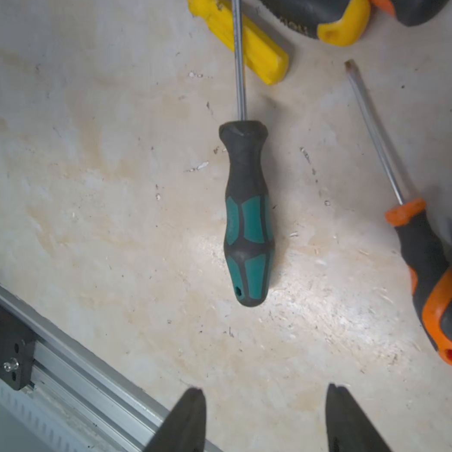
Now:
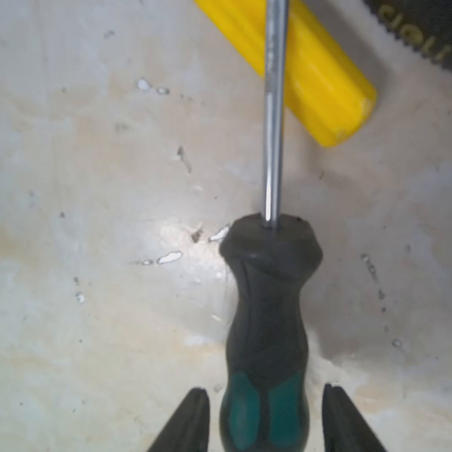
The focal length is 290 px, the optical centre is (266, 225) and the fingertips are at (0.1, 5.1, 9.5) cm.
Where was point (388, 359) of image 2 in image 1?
[324, 215]
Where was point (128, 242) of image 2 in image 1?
[183, 159]
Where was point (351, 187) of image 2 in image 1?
[289, 109]
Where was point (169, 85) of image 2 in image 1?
[202, 72]
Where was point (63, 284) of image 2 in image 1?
[150, 190]
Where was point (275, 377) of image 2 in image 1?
[245, 196]
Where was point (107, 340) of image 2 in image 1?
[170, 223]
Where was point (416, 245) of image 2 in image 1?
[328, 137]
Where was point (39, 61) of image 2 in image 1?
[147, 71]
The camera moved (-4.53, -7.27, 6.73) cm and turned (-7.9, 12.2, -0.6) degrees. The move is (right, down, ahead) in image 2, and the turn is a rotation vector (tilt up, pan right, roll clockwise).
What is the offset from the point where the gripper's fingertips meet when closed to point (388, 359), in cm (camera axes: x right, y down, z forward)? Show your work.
In image 1: (324, 215)
Lens distortion: small
With the camera's turn undone = (324, 215) rotated by (7.9, -12.2, 0.6) degrees = (262, 175)
Disparity in y = 175 - 359 = -184 px
Pixels from centre = 175 - 225 = -50 px
Depth = (focal length * move down - pixels from centre * move ahead) / disparity = (290 * (-7.27) - (-50) * 6.73) / (-184) = (-2108.3 - (-336.5)) / (-184) = -1771.8 / (-184) = 9.6 cm
Right of the camera: about 4.0 cm
Down from the camera: about 4.1 cm
From the fingertips = (right, down, depth) - fingertips = (4.0, 4.1, 9.6) - (0.1, 5.1, 9.5) = (3.9, -1.0, 0.1) cm
Would the fingertips close on that exact spot? maybe
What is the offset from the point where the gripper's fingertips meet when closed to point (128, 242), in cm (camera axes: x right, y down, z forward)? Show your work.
In image 1: (183, 159)
Lens distortion: small
With the camera's turn undone = (183, 159) rotated by (7.9, -12.2, 0.6) degrees = (106, 105)
Disparity in y = 105 - 242 = -137 px
Pixels from centre = 105 - 225 = -120 px
Depth = (focal length * move down - pixels from centre * move ahead) / disparity = (290 * (-7.27) - (-120) * 6.73) / (-137) = (-2108.3 - (-807.6)) / (-137) = -1300.7 / (-137) = 9.5 cm
Right of the camera = (x - centre x) * depth / focal length = (128 - 266) * 9.5 / 290 = -4.5 cm
Down from the camera = (y - centre y) * depth / focal length = (242 - 225) * 9.5 / 290 = 0.6 cm
From the fingertips = (right, down, depth) - fingertips = (-4.5, 0.6, 9.5) - (0.1, 5.1, 9.5) = (-4.6, -4.5, 0.0) cm
Would the fingertips close on that exact spot? no
